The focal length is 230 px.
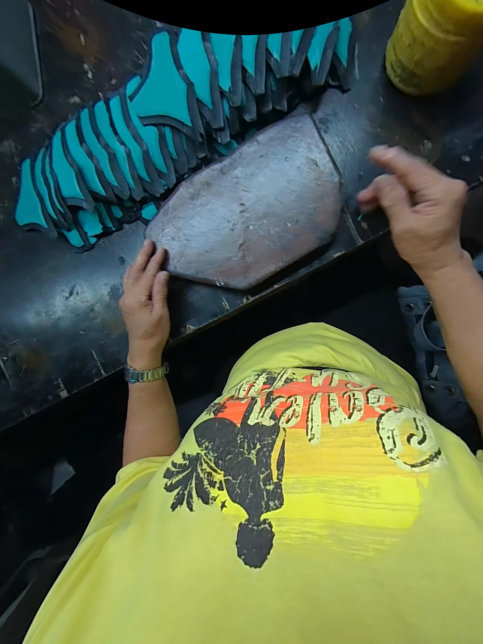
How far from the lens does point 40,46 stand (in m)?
0.34

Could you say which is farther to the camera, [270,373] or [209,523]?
[270,373]

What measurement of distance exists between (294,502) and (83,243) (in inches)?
17.11

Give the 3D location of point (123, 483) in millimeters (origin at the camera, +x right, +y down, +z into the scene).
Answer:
(-157, 214, 301)

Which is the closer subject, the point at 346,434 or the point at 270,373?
the point at 346,434

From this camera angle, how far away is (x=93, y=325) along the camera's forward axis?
0.38m

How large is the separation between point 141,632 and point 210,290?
30.9cm

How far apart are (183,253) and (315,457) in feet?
0.95

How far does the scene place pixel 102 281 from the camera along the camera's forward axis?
372mm

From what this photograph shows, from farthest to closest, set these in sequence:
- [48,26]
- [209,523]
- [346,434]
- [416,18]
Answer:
[48,26]
[416,18]
[346,434]
[209,523]

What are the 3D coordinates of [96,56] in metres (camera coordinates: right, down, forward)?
(-0.217, -0.399, 0.341)

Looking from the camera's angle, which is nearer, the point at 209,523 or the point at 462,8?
the point at 209,523

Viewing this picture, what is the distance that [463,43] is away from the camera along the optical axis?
0.22 m

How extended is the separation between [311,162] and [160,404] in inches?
15.52

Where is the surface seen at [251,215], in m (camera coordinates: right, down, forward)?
(0.013, -0.145, 0.309)

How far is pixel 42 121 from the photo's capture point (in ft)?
1.18

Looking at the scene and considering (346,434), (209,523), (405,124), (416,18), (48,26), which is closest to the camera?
(209,523)

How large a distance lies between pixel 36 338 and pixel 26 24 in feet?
1.55

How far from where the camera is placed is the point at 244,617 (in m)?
0.12

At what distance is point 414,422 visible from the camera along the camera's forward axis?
0.18 m

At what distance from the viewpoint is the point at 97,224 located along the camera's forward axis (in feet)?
1.14

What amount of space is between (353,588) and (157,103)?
484 millimetres

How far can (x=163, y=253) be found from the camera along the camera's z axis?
1.065 ft
